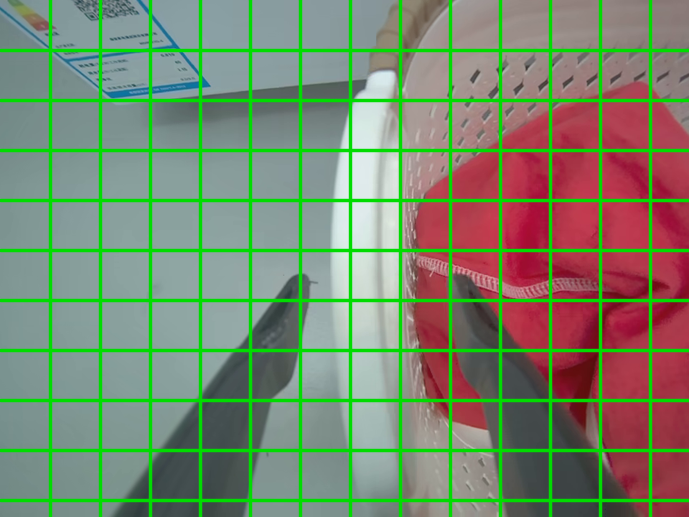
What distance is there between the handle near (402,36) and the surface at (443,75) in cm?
It's about 4.5 cm.

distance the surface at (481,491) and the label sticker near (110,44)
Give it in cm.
Roughly 31.6 cm in a straight line.

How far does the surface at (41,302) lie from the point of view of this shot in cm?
27.7 cm, roughly.

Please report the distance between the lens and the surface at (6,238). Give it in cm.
I'd estimate 29.4 cm.

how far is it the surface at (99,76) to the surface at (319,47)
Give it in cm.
Close to 14.6 cm.

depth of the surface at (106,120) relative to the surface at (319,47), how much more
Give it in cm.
It's 8.7 cm deeper.

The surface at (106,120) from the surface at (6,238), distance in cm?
roughly 12.3 cm

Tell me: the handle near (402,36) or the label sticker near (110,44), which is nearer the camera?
It looks like the handle is nearer.

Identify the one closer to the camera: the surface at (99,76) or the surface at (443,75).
The surface at (443,75) is closer.

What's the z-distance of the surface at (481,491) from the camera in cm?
That's 15.4 cm.

